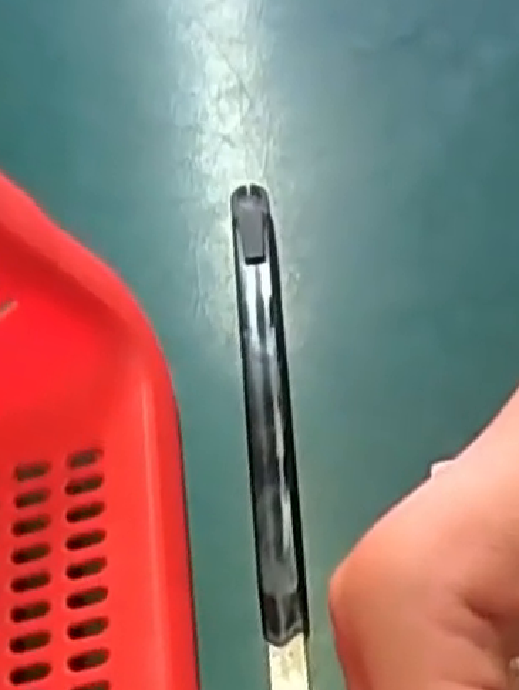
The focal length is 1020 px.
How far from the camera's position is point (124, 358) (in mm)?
271

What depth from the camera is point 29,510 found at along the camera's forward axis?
0.867 ft

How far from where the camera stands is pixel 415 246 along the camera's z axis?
0.306 meters

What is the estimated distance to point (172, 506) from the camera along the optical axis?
25.9 cm

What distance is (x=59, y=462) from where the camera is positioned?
0.268m

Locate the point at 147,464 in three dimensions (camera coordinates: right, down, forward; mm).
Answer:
(-28, 31, 262)

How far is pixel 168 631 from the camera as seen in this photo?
24.0 cm

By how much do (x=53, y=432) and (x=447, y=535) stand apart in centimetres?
13.4

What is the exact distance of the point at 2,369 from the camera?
26.7 cm

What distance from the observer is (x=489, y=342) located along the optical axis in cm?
28.7

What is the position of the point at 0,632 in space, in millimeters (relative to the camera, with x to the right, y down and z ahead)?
(-62, 70, 250)

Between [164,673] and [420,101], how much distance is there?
0.653ft

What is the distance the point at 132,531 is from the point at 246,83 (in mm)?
167

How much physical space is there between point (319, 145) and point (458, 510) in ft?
0.599

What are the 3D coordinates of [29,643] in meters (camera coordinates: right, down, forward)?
(-0.055, 0.072, 0.247)

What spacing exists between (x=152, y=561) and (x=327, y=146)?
14.7 centimetres

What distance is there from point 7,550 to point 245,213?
0.384 feet

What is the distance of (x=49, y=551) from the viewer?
0.257 meters
